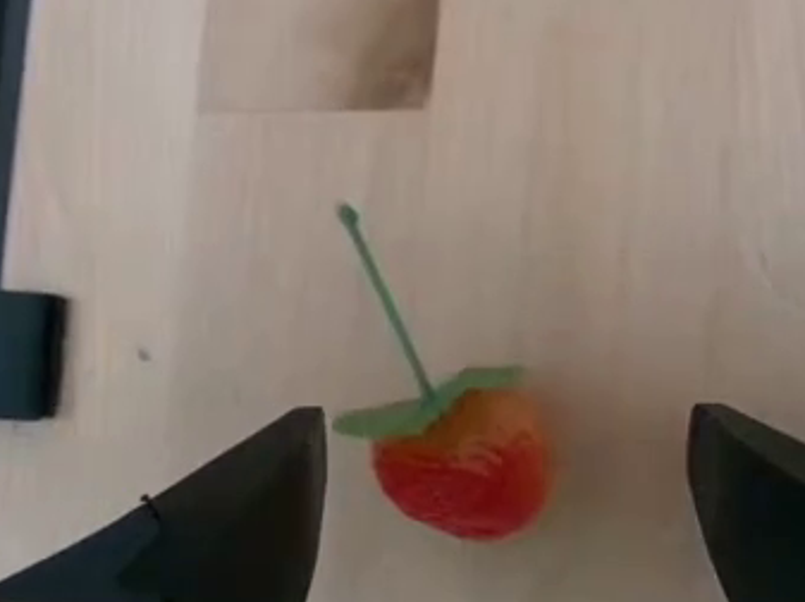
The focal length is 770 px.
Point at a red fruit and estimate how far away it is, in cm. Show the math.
Location: (462, 471)
Edge pixels: (403, 510), (543, 434)
Apparent span = sqrt((543 - 403)^2 + (510 - 434)^2) = 159 px
Physical span: about 2.3 cm
Depth = focal length * physical span / apparent span = 770 * 2.3 / 159 = 11.1 cm
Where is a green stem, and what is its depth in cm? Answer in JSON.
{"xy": [345, 209], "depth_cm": 13.5}
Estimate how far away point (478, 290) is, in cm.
12.6
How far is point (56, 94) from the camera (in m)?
0.159
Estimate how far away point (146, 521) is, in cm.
7.0
